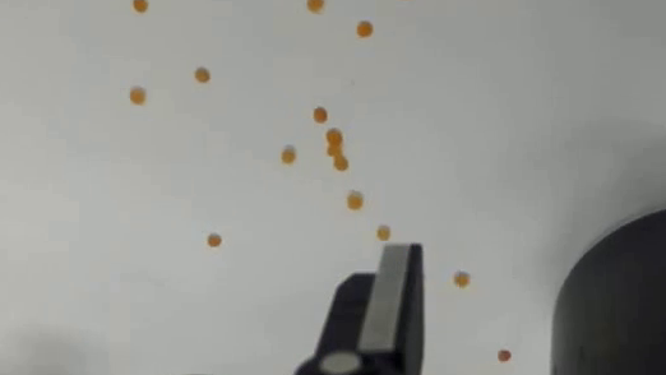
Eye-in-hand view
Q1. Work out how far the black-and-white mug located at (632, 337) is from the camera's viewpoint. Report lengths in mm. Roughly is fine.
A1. Roughly 185 mm.

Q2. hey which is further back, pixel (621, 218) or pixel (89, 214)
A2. My answer is pixel (89, 214).

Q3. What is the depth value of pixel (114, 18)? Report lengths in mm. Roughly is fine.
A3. Looks like 243 mm.

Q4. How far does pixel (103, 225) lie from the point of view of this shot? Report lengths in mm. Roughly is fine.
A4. Somewhere near 273 mm.

